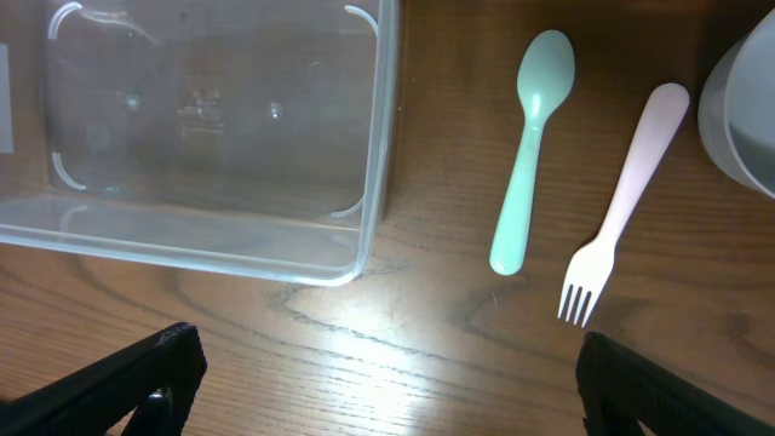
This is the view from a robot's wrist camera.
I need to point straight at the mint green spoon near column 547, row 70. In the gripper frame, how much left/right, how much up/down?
100 mm right; 53 mm up
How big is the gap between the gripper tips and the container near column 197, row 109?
269 mm
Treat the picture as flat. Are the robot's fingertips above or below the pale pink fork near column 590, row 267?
below
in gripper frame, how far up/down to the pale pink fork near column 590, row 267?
65 mm down
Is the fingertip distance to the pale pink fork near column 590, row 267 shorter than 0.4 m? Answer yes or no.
yes
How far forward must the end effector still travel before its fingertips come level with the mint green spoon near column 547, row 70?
187 mm
